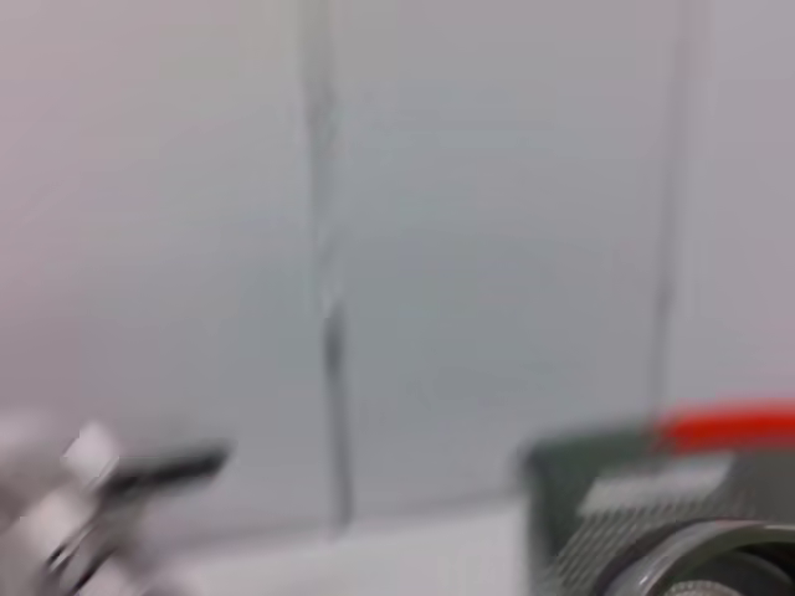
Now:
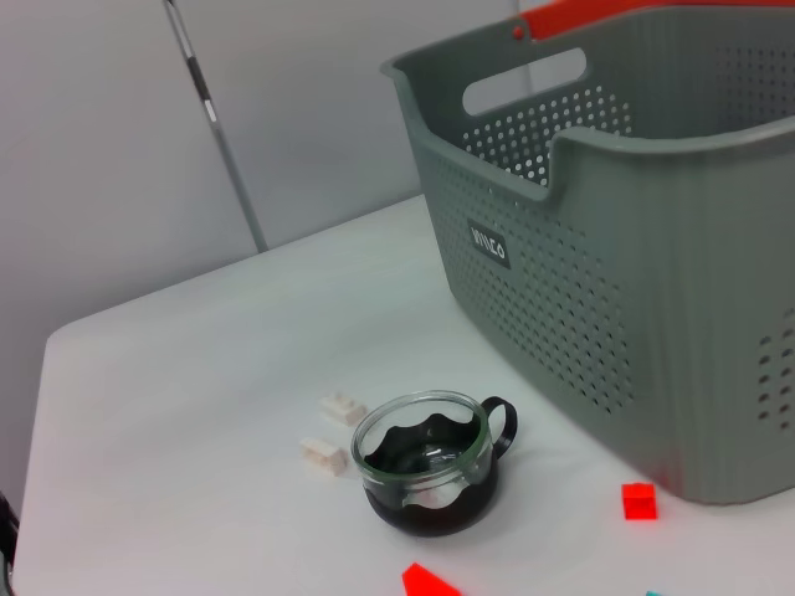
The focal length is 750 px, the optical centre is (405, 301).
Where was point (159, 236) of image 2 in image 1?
[267, 461]
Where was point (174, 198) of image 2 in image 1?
[291, 429]
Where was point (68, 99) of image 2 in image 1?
[221, 327]
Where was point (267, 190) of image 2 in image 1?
[382, 438]
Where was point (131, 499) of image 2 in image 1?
out of view
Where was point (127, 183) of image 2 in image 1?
[251, 408]
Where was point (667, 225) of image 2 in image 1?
out of view
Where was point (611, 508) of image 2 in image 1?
out of view
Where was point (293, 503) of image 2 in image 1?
out of view
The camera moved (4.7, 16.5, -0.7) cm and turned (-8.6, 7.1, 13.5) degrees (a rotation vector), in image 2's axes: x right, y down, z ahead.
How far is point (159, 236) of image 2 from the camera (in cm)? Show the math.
Same point in image 1: (267, 461)
Lens distortion: small
With the camera's turn undone = (267, 461) rotated by (8.6, -7.1, -13.5) degrees = (202, 388)
Disparity in y = 388 - 236 = 152 px
Pixels from centre = 388 - 301 = 87 px
Depth = (focal length · move down - pixels from centre · move ahead) / disparity = (750 · 16.5 - 87 · (-0.7)) / 152 = (12375 - (-60.9)) / 152 = 12435.9 / 152 = 81.8 cm
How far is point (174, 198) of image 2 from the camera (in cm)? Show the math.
Same point in image 1: (291, 429)
Lens distortion: small
With the camera's turn undone = (291, 429) rotated by (8.6, -7.1, -13.5) degrees = (218, 352)
Disparity in y = 352 - 198 = 154 px
Pixels from centre = 352 - 301 = 51 px
Depth = (focal length · move down - pixels from centre · move ahead) / disparity = (750 · 16.5 - 51 · (-0.7)) / 154 = (12375 - (-35.7)) / 154 = 12410.7 / 154 = 80.6 cm
